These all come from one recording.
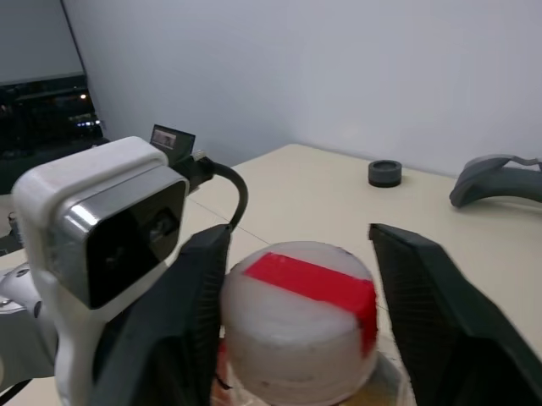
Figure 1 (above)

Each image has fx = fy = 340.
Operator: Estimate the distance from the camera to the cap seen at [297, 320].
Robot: 7.5 centimeters.
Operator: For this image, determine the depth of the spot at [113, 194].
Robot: 9.7 centimeters.
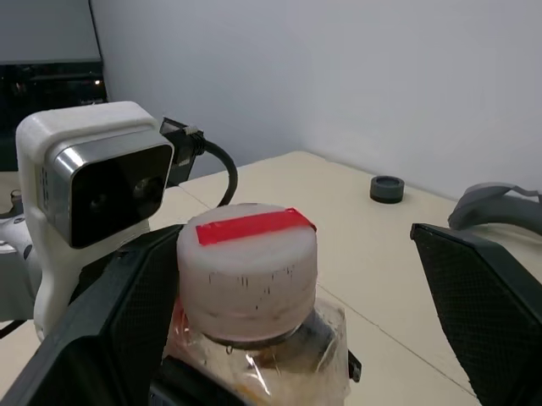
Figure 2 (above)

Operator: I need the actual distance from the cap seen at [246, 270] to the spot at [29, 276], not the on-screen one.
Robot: 12.5 centimeters.
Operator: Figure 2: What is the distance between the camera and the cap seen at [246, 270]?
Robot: 8.7 centimeters.
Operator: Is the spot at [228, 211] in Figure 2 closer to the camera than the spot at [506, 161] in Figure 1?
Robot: Yes.
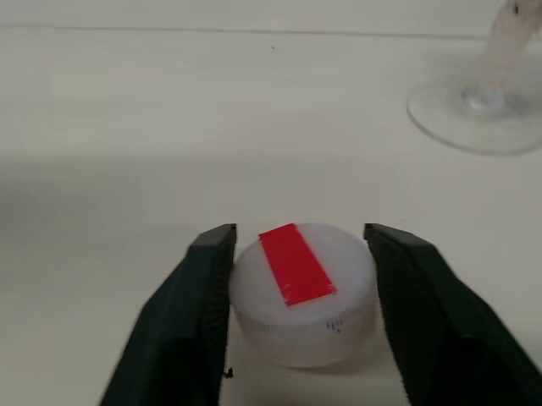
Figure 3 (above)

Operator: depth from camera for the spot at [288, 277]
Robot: 8.4 centimeters.
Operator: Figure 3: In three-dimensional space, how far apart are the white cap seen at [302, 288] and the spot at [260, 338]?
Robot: 1.6 centimeters.
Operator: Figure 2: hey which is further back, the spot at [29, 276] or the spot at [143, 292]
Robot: The spot at [29, 276].
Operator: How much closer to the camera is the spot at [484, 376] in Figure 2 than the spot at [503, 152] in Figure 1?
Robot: 47.3 centimeters.
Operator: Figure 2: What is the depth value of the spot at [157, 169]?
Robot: 12.8 centimeters.
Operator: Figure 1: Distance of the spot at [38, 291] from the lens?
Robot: 11.3 centimeters.
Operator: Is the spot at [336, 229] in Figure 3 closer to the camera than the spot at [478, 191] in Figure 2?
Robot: Yes.
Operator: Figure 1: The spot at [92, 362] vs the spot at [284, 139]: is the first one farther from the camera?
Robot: No.
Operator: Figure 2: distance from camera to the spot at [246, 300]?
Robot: 8.8 centimeters.
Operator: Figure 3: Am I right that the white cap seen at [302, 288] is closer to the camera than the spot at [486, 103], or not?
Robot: Yes.
